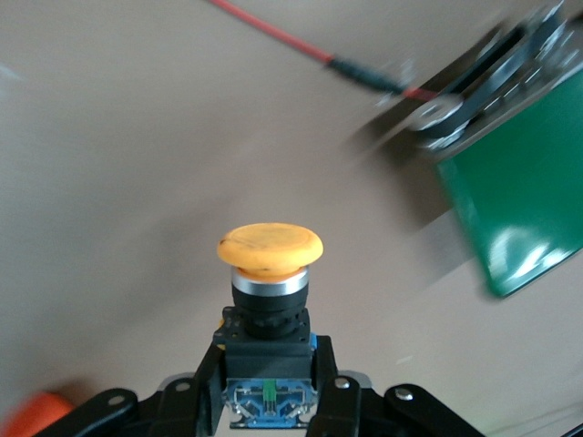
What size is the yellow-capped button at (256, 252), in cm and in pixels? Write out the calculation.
Actual size ≈ 3.7 cm
Edges: (218, 252), (322, 252)
Size in pixels = 322 − 218 = 104 px
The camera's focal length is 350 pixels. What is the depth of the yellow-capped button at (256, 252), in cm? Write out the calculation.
Distance = focal length × actual size / size in pixels = 350 × 3.7 / 104 = 12.5 cm
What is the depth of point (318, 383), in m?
0.128
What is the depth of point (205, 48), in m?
0.213
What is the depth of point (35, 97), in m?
0.203
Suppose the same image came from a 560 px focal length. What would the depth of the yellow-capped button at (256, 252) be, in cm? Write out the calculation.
Distance = focal length × actual size / size in pixels = 560 × 3.7 / 104 = 19.9 cm
